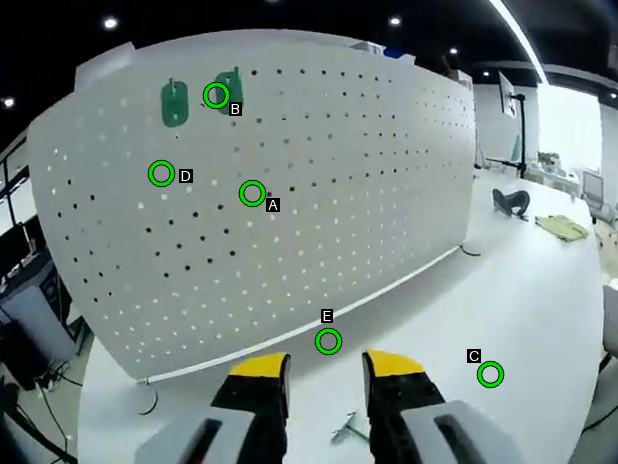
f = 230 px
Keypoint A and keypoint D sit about 3.7 inches from each other.
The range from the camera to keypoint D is 7.1 inches.
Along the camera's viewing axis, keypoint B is 7.0 inches out.
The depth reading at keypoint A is 8.9 inches.
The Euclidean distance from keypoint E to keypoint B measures 12.7 inches.
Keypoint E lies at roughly 11.7 inches from the camera.
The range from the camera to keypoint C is 7.1 inches.
